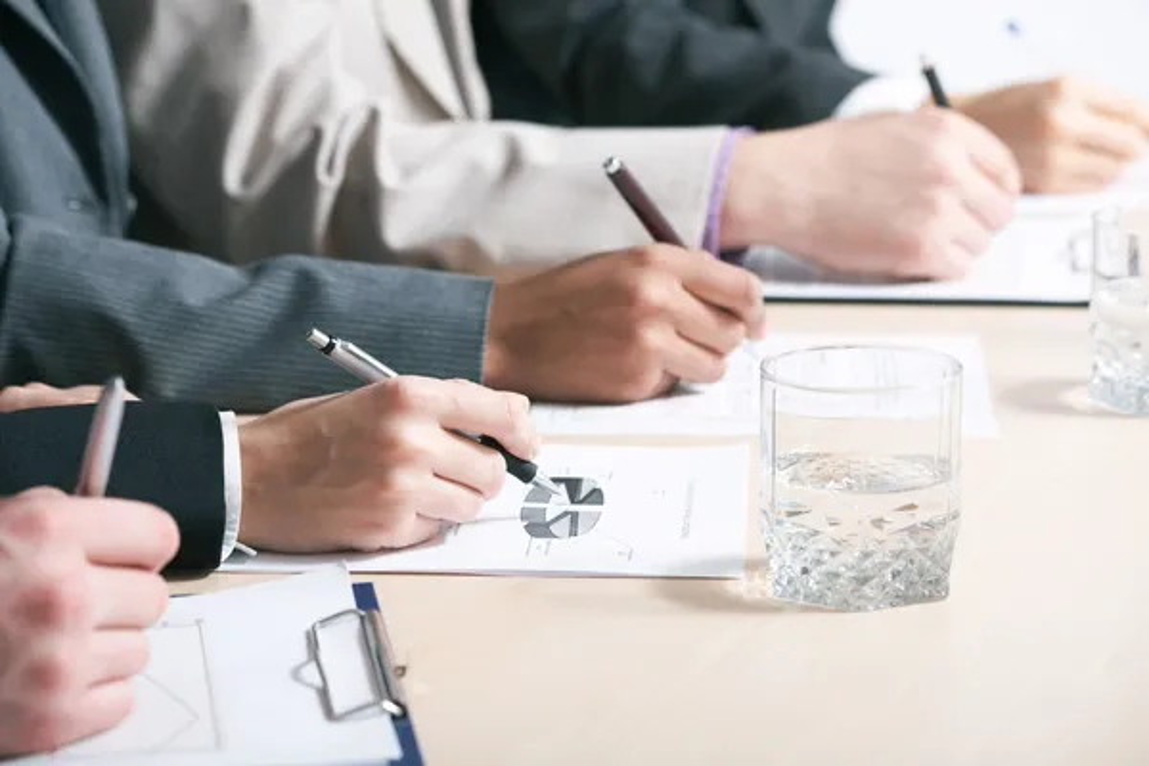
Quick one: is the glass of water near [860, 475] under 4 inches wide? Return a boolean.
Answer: true
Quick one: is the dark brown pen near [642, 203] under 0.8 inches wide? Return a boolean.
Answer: true
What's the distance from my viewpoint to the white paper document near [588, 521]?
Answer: The depth of the white paper document near [588, 521] is 41.7 inches.
